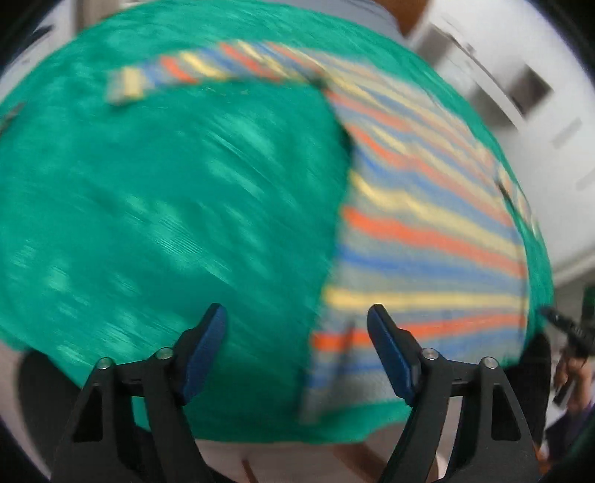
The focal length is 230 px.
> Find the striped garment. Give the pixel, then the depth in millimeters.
(420, 230), 165 millimetres
